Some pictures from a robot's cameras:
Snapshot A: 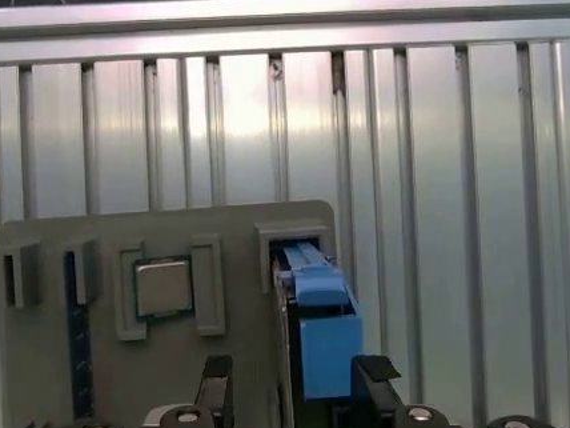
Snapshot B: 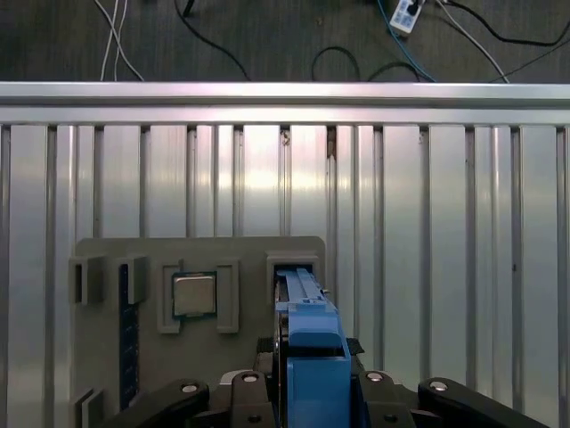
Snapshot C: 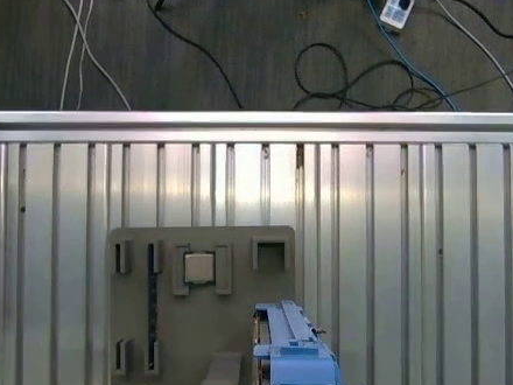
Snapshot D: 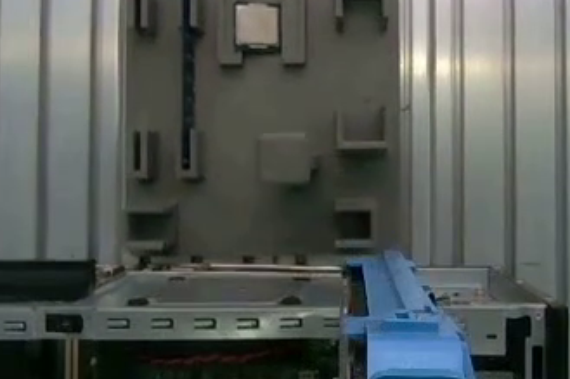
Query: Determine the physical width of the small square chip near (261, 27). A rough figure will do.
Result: 3 cm.
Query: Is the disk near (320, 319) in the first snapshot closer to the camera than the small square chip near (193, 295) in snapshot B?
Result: Yes.
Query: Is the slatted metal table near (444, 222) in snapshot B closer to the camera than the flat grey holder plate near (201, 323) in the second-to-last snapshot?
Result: Yes.
